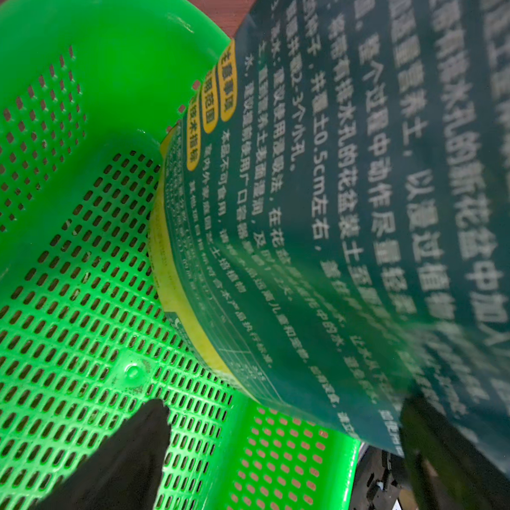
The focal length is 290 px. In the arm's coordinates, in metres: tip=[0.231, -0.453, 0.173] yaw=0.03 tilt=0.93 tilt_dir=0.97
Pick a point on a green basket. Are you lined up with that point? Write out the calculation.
Green basket: pixel (24, 343)
Going straight down, the gripper lands at: (152, 365)
Gap right in the image ≈ -0.075 m
Gap up in the image ≈ 0.017 m
Image right, in the arm's axes = (cos(yaw), sin(yaw)) = (cos(0.03), sin(0.03)) = (1.000, 0.030)
Image up, in the arm's axes = (-sin(yaw), cos(yaw)) = (-0.030, 1.000)
Move = gap right × image right + gap up × image up = -0.075 × (1.000, 0.030) + 0.017 × (-0.030, 1.000) = (-0.076, 0.015) m
Target = tip + move = (0.231, -0.453) + (-0.076, 0.015) = (0.155, -0.438) m
Length of the move = √((-0.076)² + 0.015²) = 0.077 m
Lined up (within 0.02 m)? 0.077 ≥ 0.02, so no
